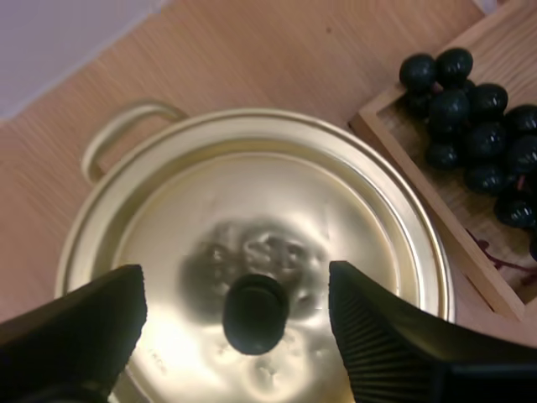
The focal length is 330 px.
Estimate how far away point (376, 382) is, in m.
0.081
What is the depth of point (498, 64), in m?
0.217
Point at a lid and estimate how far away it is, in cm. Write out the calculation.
Pixel: (277, 193)
Edge pixels: (63, 256), (443, 256)
Span in pixels = 443 − 63 = 380 px
Actual span ≈ 16.8 cm
Depth = focal length × actual span / span in pixels = 330 × 16.8 / 380 = 14.6 cm
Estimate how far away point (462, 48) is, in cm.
18.6
